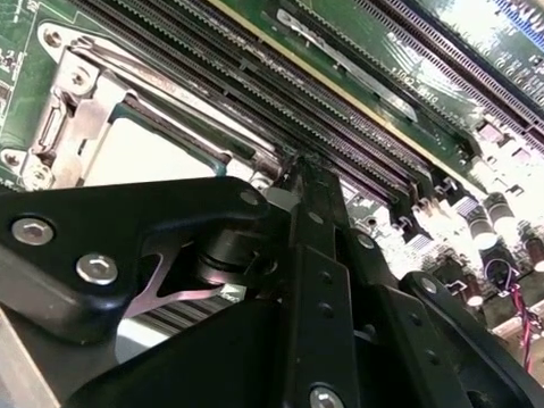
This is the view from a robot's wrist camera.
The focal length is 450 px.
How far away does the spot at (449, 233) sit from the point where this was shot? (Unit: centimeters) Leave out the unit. 17
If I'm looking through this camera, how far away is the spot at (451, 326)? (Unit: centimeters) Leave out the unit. 10
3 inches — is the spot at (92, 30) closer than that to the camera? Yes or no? no
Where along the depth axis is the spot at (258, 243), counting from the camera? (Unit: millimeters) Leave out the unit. 109
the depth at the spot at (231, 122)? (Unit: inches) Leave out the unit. 6
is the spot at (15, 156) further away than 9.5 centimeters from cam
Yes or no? yes
